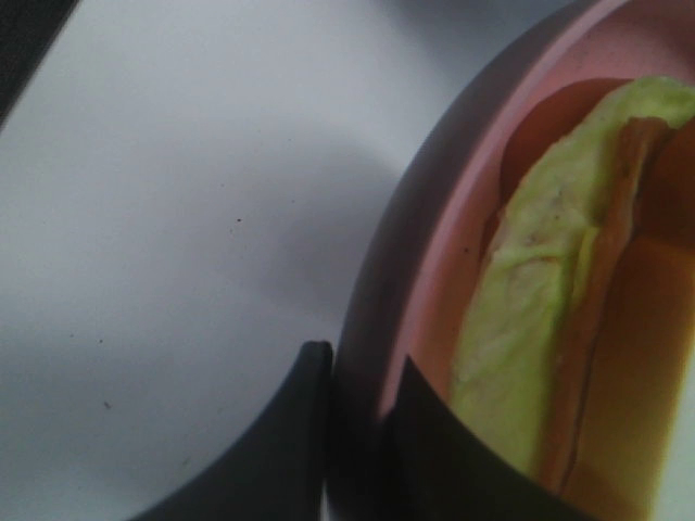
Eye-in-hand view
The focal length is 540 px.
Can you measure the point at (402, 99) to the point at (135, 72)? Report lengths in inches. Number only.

5.9

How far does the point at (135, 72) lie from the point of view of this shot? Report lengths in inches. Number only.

8.9

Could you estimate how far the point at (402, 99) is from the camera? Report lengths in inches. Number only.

12.3

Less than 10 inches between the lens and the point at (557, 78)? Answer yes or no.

yes

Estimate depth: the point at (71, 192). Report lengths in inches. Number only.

8.6

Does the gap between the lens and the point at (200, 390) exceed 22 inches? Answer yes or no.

no

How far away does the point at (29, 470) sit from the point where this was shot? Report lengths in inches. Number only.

9.0

